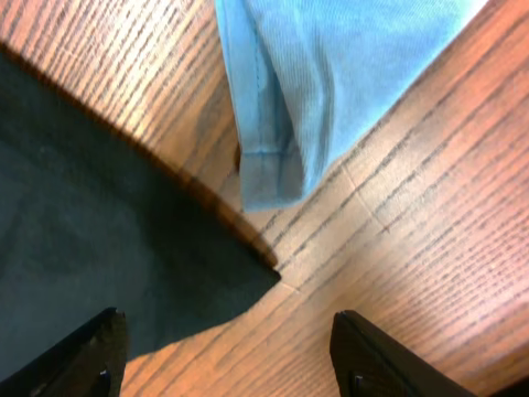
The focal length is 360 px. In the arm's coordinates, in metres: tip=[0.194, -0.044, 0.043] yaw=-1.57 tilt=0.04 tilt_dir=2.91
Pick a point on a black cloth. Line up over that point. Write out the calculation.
Black cloth: pixel (41, 231)
Spot straight below the gripper: (229, 223)
Gap right in the picture ~ -0.078 m
Gap up in the picture ~ -0.006 m
Picture right, in the arm's axes = (cos(yaw), sin(yaw)) = (cos(-1.57), sin(-1.57)) = (0.001, -1.000)
Picture up, in the arm's axes = (-sin(yaw), cos(yaw)) = (1.000, 0.001)
Move = gap right * picture right + gap up * picture up = -0.078 * (0.001, -1.000) + (-0.006) * (1.000, 0.001) = (-0.006, 0.078) m
New position = tip + move = (0.194, -0.044) + (-0.006, 0.078) = (0.188, 0.034) m
Length of the move = sqrt((-0.006)**2 + 0.078**2) = 0.078 m
Lined up before the move (within 0.02 m)? 0.078 >= 0.02, so no
